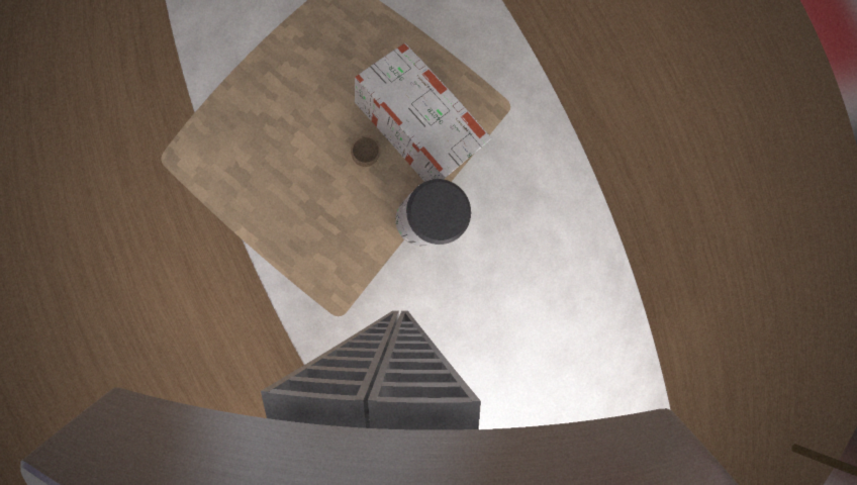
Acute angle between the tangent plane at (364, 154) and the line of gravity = 90 degrees
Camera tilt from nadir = 10 degrees
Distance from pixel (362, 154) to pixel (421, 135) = 10 centimeters
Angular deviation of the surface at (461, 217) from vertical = 89 degrees
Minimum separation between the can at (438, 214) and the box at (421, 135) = 1 centimeter
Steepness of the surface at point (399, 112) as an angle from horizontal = 0 degrees
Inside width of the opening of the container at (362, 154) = 3 centimeters
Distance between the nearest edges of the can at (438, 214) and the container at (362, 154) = 6 centimeters
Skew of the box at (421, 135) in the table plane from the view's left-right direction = 48 degrees
